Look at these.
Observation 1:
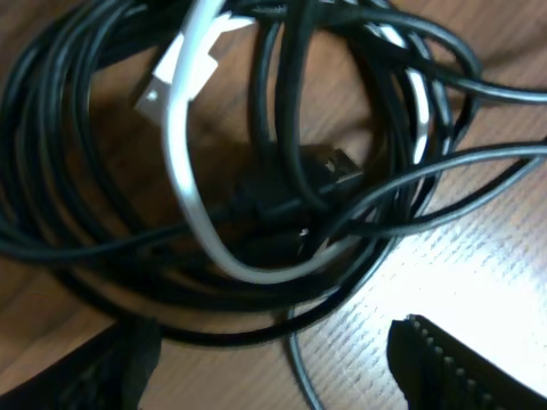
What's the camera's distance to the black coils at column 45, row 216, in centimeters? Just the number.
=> 11.2
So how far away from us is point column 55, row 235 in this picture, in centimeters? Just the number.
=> 11.4
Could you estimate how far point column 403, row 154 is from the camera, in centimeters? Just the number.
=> 12.0
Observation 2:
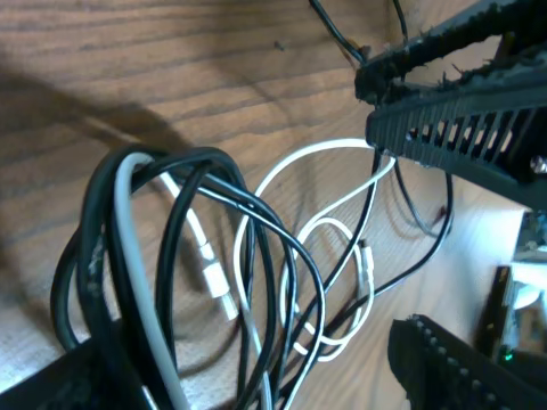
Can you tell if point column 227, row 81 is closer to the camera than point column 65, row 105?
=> no
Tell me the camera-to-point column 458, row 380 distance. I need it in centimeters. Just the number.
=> 6.9
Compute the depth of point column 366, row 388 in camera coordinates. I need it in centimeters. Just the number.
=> 27.8
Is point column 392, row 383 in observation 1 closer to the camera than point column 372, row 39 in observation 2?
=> yes
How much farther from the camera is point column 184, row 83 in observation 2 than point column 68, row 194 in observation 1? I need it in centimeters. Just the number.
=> 6.2
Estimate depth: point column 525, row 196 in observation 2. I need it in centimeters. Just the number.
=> 13.6
